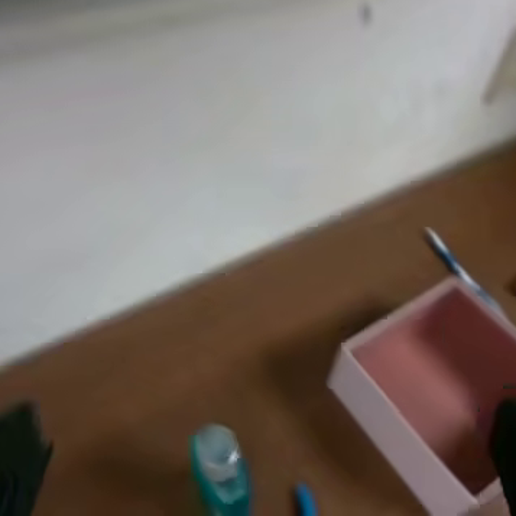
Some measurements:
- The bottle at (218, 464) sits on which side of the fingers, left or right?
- Left
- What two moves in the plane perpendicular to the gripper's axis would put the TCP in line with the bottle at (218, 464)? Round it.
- Left: 4 cm and down: 22 cm
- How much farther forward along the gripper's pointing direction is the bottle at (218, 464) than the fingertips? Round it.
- About 18 cm
